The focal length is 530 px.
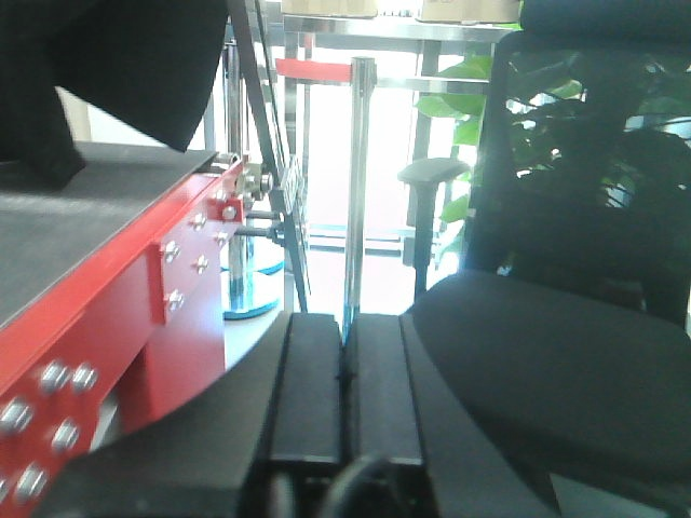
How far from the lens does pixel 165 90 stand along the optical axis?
609mm

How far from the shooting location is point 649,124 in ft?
3.346

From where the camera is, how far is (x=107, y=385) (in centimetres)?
39.8

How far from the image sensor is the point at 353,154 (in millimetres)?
1405

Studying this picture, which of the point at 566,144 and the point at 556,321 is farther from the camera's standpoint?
the point at 566,144

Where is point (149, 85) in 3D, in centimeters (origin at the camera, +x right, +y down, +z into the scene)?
(-20.7, -16.5, 59.9)

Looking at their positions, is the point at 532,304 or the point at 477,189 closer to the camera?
the point at 532,304

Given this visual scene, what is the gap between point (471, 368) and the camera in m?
0.822

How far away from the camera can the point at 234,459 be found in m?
0.066

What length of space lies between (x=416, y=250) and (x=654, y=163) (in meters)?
0.480

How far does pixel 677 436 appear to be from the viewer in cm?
69.9

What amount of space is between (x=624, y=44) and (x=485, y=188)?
0.368m

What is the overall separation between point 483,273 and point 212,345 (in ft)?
2.151

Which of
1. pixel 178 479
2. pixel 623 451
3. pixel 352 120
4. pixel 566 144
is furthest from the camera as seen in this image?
pixel 352 120

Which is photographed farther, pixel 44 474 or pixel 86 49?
pixel 86 49

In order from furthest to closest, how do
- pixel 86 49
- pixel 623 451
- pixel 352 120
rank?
pixel 352 120
pixel 623 451
pixel 86 49

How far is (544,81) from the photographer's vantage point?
3.564 ft

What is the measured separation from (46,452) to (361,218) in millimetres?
1209

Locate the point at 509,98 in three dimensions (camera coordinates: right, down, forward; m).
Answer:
(0.363, -0.281, 1.116)

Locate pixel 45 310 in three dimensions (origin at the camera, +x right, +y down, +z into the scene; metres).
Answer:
(-0.185, 0.049, 0.344)

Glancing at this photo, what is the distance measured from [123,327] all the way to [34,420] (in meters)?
0.127

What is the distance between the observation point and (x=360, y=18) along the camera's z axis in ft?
4.660

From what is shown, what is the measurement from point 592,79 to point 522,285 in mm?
429
